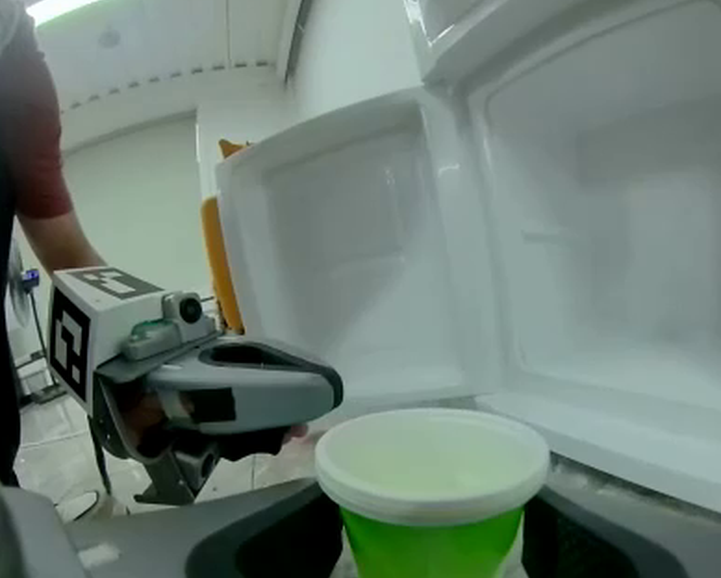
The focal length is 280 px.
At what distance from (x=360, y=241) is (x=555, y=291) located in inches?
9.51

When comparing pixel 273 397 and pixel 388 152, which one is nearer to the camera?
pixel 273 397

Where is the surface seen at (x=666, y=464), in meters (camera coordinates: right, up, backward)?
(0.196, -0.108, -0.088)

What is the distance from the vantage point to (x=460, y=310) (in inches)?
11.07

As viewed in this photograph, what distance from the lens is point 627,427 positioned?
13.8 cm

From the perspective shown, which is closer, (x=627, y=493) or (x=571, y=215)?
(x=627, y=493)

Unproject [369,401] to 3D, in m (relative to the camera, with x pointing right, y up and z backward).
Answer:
(0.008, -0.137, -0.329)

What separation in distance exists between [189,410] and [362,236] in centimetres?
26.2

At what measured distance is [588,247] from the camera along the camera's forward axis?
29.2 cm

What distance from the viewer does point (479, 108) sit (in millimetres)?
261

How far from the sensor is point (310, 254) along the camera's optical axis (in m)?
0.37

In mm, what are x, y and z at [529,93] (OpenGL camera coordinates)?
(157, 213, -236)

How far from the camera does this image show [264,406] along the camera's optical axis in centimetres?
14.1

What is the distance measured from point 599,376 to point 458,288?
0.542ft

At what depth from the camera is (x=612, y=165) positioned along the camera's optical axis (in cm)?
25.2

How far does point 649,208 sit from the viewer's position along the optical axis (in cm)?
21.6

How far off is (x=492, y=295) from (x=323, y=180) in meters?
0.25

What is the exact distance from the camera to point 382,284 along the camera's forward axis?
1.118 feet

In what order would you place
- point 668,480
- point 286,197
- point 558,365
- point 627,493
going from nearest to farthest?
point 668,480 < point 627,493 < point 558,365 < point 286,197

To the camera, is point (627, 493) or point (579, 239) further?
point (579, 239)

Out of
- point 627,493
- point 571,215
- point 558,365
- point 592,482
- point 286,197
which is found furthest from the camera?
point 286,197

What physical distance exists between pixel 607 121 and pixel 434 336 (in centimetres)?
34.8

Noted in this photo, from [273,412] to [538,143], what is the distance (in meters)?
0.38
